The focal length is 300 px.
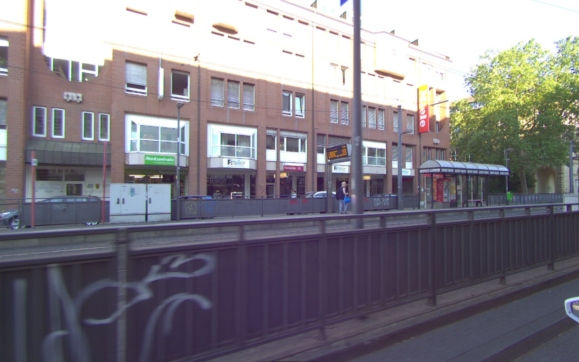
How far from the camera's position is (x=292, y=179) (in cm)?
2903

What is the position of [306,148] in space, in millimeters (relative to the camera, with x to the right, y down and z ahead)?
(1264, -2917, 26056)

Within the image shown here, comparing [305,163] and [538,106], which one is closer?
[305,163]

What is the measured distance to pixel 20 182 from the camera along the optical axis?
16426 millimetres

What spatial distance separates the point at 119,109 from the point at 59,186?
6.64 m

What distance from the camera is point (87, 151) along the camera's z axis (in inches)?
716

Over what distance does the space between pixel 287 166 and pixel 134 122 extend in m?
11.7

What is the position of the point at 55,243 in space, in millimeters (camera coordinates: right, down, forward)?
(-6564, 1623, 8249)

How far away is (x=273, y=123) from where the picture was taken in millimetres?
24427

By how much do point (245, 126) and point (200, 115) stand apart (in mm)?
3572

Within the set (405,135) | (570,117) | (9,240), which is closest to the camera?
(9,240)

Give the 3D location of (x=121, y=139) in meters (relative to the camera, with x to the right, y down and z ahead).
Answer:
(-10.86, -2.65, 18.91)

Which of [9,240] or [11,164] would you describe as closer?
[9,240]

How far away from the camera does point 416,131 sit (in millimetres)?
33542

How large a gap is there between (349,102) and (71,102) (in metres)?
21.6

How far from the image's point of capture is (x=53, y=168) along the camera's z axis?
64.8 feet

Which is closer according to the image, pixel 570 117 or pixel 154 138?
pixel 154 138

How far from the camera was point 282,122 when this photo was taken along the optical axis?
24.8m

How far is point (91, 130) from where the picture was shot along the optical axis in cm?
1904

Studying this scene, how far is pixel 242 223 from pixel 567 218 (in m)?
8.89

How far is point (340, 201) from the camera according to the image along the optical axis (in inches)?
595

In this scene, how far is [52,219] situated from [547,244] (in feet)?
43.3

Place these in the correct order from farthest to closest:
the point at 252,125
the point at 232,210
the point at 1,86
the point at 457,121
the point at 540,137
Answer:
the point at 457,121, the point at 540,137, the point at 252,125, the point at 1,86, the point at 232,210
